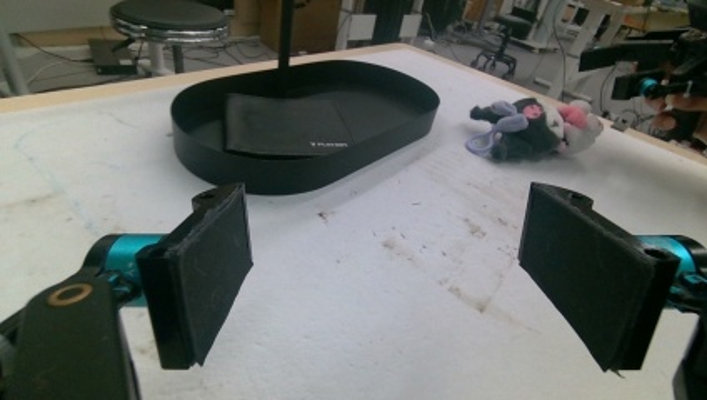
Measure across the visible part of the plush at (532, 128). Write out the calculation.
Real span: about 12.2 cm
Edge pixels: (487, 131), (603, 125)
Span in pixels = sqrt((603 - 487)^2 + (131 - 125)^2) = 116 px
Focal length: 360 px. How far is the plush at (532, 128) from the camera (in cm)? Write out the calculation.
Depth = focal length * real span / span in pixels = 360 * 12.2 / 116 = 37.9 cm
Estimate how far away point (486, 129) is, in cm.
44.5
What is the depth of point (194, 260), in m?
0.07
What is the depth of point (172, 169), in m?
0.27
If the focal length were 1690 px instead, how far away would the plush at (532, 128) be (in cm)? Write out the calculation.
Depth = focal length * real span / span in pixels = 1690 * 12.2 / 116 = 177.7 cm
